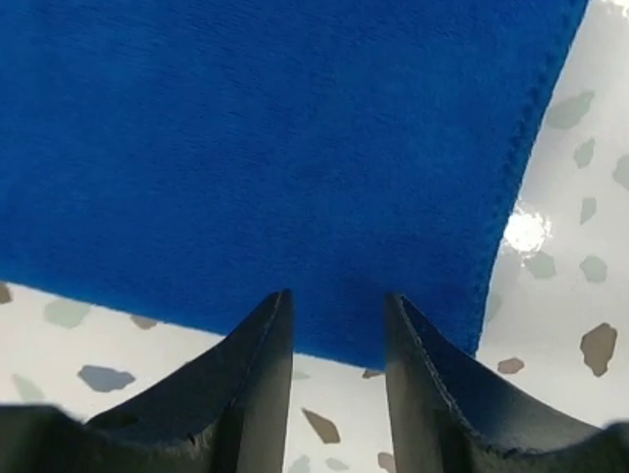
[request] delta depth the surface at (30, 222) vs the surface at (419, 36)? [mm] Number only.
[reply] 33
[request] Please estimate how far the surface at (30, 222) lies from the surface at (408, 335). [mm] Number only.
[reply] 126
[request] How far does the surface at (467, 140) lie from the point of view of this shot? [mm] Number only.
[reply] 159
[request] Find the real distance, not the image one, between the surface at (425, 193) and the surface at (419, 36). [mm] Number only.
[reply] 41
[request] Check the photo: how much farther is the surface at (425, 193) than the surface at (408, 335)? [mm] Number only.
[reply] 56
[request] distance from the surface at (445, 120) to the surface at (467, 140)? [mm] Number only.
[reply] 8
